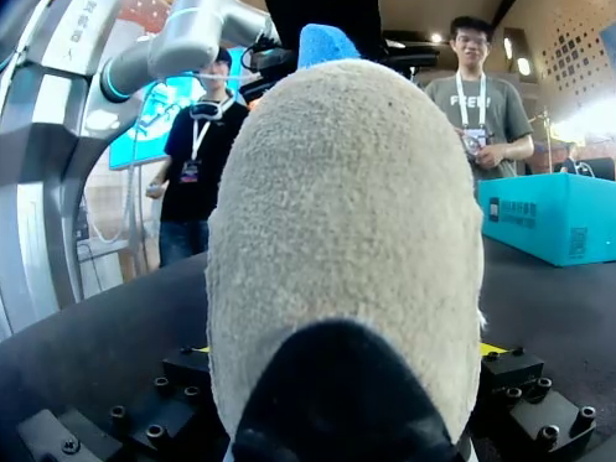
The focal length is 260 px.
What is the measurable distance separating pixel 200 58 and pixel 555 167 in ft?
21.191

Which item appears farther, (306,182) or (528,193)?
(528,193)

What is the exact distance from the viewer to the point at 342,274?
1.68 inches

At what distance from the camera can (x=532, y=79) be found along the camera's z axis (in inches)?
130.46

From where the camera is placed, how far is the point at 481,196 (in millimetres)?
546

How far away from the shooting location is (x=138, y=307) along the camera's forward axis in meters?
0.240

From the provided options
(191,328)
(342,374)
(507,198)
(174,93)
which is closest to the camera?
(342,374)

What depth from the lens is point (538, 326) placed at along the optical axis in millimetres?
134

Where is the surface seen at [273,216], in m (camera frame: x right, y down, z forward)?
(-0.007, -0.003, 0.049)

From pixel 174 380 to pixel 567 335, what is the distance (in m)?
0.239

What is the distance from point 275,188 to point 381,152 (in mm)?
21

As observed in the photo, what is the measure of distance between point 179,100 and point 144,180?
664 mm

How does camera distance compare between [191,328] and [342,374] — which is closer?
[342,374]

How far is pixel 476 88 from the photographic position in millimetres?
827

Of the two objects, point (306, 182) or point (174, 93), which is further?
point (174, 93)

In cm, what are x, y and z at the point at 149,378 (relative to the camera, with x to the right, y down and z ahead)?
(-10.8, 9.1, 12.6)

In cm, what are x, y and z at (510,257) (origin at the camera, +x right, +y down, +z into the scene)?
(32.5, 4.0, 33.0)

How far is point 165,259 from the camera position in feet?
4.145

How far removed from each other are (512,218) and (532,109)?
5.952m

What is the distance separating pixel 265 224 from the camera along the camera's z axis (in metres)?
0.049

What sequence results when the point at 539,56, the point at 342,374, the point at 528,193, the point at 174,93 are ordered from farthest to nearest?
the point at 539,56 > the point at 174,93 > the point at 528,193 > the point at 342,374

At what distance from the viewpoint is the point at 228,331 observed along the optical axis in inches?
1.95

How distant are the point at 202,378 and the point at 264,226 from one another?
5.6cm
